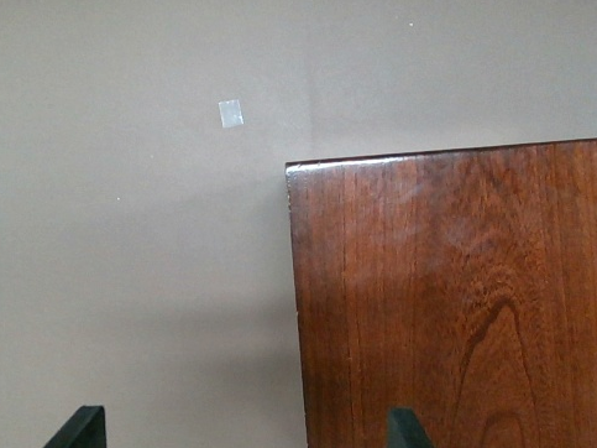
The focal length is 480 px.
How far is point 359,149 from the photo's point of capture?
1.845ft

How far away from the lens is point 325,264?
0.358 meters

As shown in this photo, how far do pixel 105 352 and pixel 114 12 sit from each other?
1.311 feet

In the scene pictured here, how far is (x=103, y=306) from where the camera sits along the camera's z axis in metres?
0.566

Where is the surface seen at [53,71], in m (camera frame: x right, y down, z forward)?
(-0.285, -0.178, 0.547)

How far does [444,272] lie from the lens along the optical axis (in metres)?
0.362

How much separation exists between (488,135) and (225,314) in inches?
14.68

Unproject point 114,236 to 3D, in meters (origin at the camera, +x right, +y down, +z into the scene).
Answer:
(-0.220, 0.016, 0.561)

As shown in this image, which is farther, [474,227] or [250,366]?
[250,366]

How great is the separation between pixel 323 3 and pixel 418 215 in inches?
12.45

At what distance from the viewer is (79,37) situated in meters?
0.545

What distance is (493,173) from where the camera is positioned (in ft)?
1.179

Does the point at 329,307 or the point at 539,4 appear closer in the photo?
the point at 329,307

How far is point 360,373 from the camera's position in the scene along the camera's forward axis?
36.4cm

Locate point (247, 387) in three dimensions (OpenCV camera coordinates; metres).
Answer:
(-0.062, 0.200, 0.576)

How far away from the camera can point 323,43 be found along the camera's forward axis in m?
0.553

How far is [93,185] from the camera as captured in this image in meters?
0.556

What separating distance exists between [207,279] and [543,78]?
0.453m

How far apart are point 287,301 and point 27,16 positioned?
0.447 m

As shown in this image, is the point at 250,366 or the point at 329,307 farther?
the point at 250,366

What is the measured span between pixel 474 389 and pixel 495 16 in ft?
1.367
